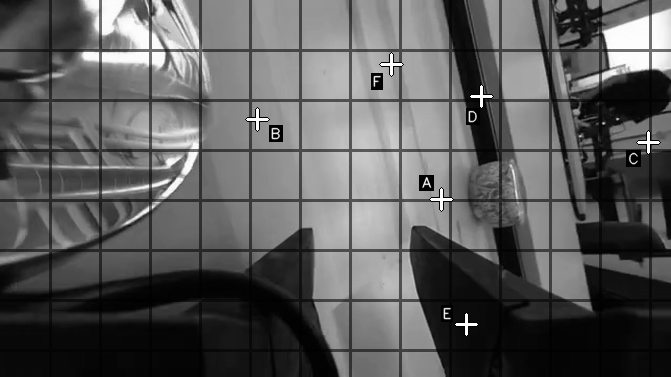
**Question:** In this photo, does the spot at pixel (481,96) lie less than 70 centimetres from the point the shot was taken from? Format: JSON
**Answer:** {"answer": true}

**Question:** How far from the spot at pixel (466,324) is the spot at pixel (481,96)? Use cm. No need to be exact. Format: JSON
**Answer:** {"answer_cm": 34}

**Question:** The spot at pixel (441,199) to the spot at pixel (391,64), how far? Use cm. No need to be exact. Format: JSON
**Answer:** {"answer_cm": 11}

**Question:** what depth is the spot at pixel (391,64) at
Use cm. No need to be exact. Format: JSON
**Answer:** {"answer_cm": 23}

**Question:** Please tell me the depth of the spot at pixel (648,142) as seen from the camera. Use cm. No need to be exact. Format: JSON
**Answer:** {"answer_cm": 244}

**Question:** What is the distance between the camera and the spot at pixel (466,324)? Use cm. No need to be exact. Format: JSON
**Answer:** {"answer_cm": 7}

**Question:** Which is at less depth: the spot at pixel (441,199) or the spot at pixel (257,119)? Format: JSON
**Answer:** {"answer": "spot at pixel (257,119)"}

